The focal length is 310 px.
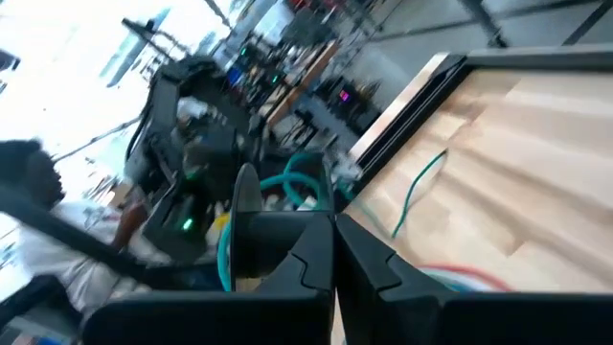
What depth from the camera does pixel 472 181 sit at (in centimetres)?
41.3

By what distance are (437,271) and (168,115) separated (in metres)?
0.421

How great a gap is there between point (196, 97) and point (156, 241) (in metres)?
0.311

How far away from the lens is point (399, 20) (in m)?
4.048

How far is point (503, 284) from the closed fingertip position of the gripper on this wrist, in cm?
28.2

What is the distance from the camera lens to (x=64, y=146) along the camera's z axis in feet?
13.289

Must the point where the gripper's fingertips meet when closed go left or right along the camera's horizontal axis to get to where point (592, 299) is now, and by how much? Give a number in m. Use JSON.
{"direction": "right", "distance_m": 0.022}

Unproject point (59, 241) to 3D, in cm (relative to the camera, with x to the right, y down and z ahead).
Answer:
(-45.4, 13.3, 56.7)

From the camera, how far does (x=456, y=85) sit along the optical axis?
1.915 feet

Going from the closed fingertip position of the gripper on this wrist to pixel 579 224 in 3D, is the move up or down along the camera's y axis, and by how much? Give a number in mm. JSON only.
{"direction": "down", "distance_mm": 32}

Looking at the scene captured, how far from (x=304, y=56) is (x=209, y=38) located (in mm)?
2811

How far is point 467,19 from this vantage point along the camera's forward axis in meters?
2.502

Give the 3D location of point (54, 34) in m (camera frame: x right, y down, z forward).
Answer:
(-2.760, -1.484, 3.368)

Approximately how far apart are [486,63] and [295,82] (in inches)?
63.26

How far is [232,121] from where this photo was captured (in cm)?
58.7

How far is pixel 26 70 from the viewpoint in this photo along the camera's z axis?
3.343 metres

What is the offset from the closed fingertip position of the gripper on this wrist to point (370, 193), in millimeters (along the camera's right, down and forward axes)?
(116, 26, 491)

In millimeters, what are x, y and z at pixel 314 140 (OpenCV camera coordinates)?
(108, -332, 3479)

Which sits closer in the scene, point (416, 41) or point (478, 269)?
point (478, 269)

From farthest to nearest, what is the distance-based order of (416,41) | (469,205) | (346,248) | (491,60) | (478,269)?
(416,41) → (491,60) → (469,205) → (478,269) → (346,248)

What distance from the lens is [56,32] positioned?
3367 millimetres

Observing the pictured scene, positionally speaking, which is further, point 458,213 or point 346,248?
point 458,213

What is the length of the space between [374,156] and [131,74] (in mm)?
4481

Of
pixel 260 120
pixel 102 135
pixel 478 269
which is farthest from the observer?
pixel 102 135

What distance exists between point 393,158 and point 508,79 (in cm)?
22.8

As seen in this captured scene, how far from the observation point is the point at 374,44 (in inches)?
171.33

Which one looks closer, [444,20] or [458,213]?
[458,213]
